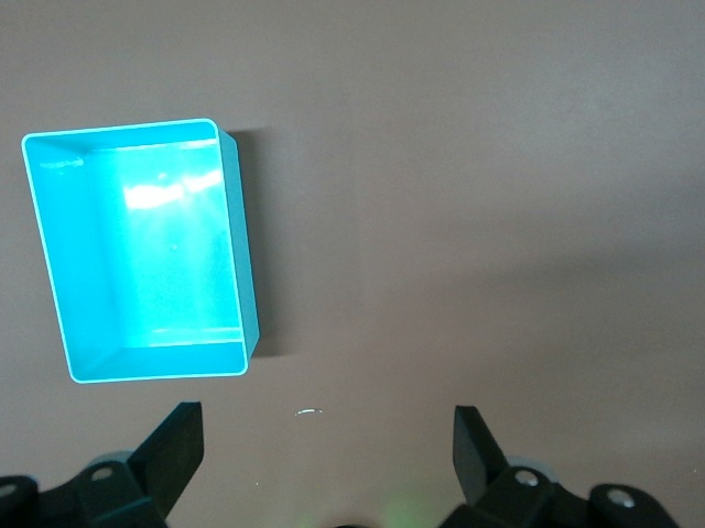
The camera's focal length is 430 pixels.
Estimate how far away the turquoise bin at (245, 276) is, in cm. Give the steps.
Physical size ~ 25.5 cm
Edges: (46, 265), (247, 241)
Size in pixels = sqrt((247 - 46)**2 + (265 - 241)**2) = 202 px
Depth = focal length * physical size / size in pixels = 430 * 25.5 / 202 = 54.3 cm
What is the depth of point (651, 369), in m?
0.641
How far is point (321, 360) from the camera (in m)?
0.654
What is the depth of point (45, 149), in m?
0.541
